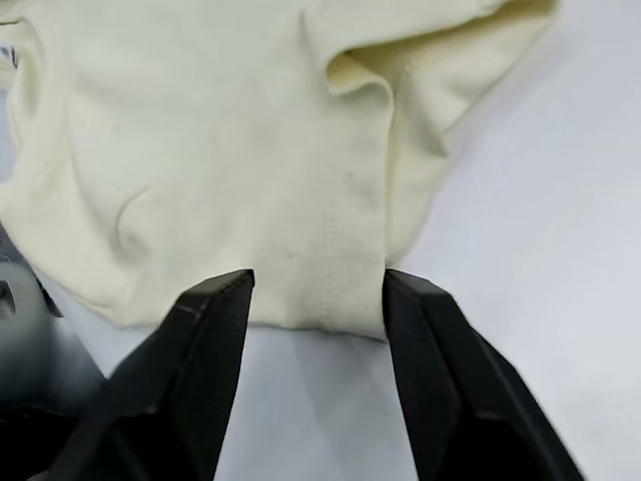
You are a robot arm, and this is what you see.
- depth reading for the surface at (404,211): 97 mm.
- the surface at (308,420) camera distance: 110 mm.
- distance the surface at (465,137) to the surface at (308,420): 109 mm.
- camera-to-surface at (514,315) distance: 90 mm.
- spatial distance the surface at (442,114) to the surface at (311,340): 84 mm.
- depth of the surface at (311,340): 111 mm.
